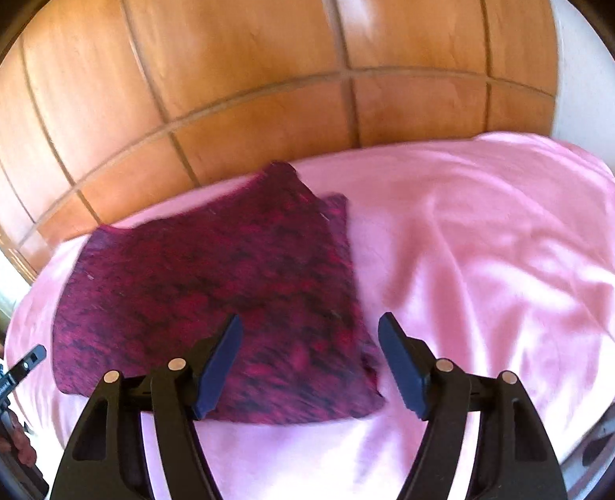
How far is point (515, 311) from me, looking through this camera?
18.9 centimetres
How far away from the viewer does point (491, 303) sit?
20.2 centimetres
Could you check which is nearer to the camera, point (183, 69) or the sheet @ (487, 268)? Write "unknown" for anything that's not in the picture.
The sheet @ (487, 268)
